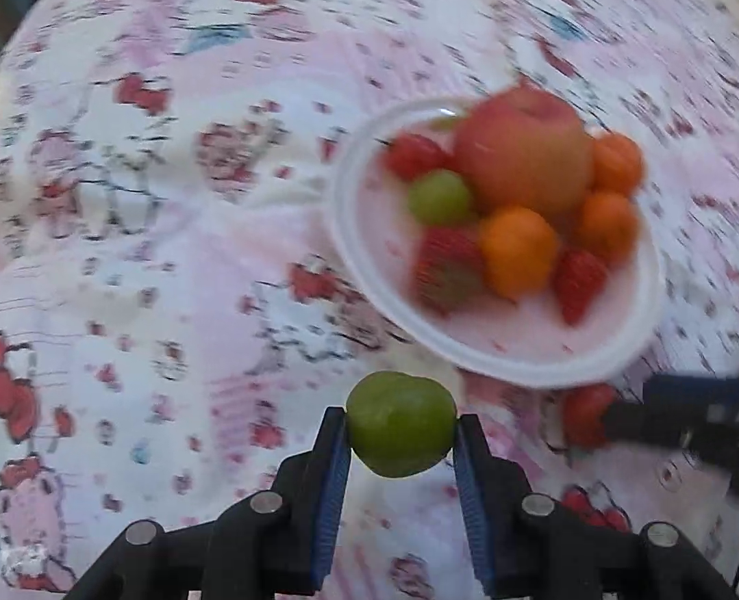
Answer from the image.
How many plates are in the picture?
One plate.
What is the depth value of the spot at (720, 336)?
208 millimetres
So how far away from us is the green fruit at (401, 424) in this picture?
109 millimetres
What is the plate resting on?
The plate is resting on a cloth with a cartoon print.
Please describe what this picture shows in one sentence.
A black gripper holds a green fruit above a cartoon-print cloth, near a plate of red, orange and green fruit, with part of another dark gripper at the right.
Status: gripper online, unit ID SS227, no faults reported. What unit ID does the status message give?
The unit ID is SS227.
